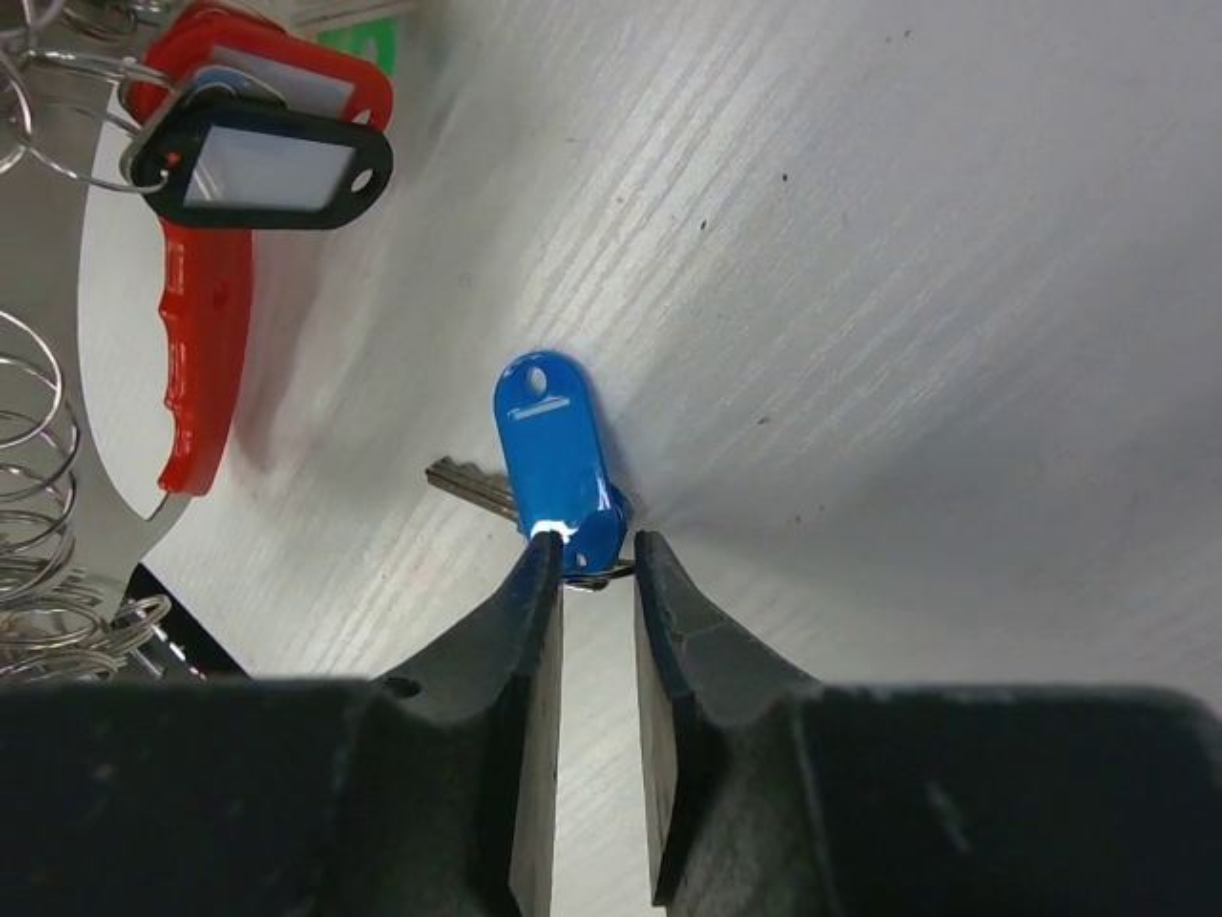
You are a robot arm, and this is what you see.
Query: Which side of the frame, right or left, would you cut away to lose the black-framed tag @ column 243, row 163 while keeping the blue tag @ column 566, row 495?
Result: left
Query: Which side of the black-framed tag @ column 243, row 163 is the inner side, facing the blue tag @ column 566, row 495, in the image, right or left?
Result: right
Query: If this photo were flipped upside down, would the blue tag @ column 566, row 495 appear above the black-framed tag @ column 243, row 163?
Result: yes
